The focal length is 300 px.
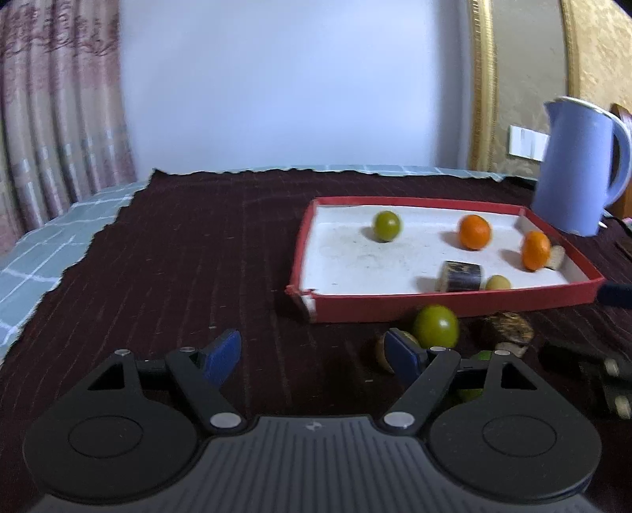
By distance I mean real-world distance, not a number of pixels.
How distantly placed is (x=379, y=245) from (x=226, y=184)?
356 mm

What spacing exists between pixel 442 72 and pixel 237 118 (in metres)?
0.661

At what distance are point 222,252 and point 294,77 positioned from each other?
0.710m

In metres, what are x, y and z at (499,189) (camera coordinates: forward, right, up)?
(0.512, 0.387, 0.152)

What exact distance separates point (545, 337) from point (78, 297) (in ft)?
1.500

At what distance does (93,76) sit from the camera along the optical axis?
0.685 m

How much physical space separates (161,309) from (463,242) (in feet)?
1.041

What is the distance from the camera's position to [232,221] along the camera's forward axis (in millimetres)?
391

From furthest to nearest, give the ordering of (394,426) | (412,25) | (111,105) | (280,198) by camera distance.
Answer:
1. (111,105)
2. (412,25)
3. (280,198)
4. (394,426)

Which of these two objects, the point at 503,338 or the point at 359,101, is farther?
the point at 359,101

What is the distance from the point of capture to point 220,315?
0.231 meters

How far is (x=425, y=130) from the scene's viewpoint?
79.8 centimetres

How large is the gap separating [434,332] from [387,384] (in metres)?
0.047

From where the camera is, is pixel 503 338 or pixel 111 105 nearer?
pixel 503 338

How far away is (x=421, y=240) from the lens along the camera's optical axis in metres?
0.328

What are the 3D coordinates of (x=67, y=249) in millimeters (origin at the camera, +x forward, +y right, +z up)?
(353, -394, 20)

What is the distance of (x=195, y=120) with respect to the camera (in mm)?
870

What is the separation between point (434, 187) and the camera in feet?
1.672

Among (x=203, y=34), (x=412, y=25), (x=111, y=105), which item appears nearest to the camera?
(x=412, y=25)

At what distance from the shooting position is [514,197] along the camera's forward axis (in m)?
0.479

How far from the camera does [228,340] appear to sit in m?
0.119

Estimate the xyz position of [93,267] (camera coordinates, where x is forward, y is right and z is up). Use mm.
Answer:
(300, -280, -6)

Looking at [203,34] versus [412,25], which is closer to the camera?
[412,25]
